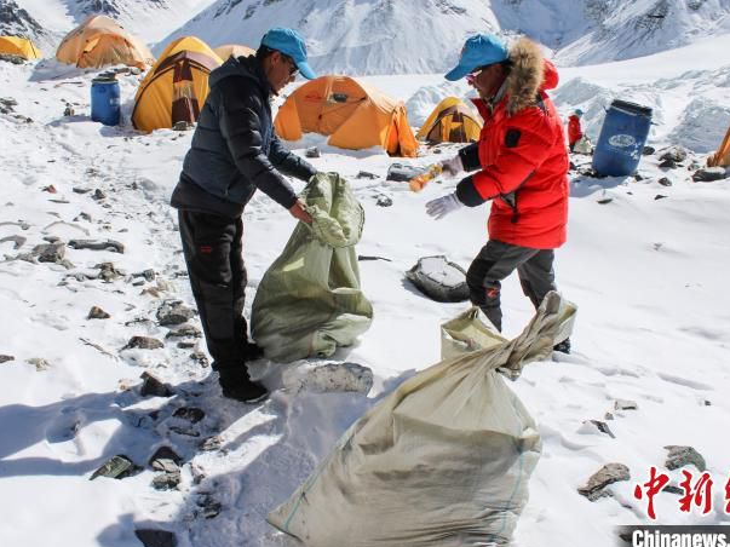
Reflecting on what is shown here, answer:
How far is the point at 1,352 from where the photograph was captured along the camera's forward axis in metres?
3.08

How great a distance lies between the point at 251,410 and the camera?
2933mm

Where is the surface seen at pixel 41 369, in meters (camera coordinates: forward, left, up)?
(3.03, 1.58, -0.47)

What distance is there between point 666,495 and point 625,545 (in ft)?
1.29

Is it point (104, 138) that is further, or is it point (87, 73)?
point (87, 73)

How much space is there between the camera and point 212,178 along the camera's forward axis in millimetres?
2804

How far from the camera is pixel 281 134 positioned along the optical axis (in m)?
11.6

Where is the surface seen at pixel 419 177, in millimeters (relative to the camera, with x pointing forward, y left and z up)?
(3418, -300, 530)

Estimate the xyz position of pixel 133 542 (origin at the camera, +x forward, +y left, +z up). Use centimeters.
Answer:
(206, 77, -89)

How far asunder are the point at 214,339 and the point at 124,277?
5.89ft

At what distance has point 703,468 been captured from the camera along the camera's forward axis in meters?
2.55

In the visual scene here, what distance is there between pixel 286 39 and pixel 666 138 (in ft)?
63.6

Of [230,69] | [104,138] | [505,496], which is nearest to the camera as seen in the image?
[505,496]

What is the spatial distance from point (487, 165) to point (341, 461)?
1862mm

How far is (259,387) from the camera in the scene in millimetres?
3025

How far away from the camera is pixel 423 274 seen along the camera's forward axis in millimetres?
4712

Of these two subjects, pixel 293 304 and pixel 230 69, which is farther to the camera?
pixel 293 304

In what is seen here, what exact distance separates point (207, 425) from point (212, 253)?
0.79 m

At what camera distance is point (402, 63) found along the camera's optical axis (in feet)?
246

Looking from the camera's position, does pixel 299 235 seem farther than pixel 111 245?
No

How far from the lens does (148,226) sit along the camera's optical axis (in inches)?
231

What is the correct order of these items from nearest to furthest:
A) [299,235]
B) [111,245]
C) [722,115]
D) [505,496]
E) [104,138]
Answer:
[505,496], [299,235], [111,245], [104,138], [722,115]

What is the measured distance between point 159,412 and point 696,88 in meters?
31.7
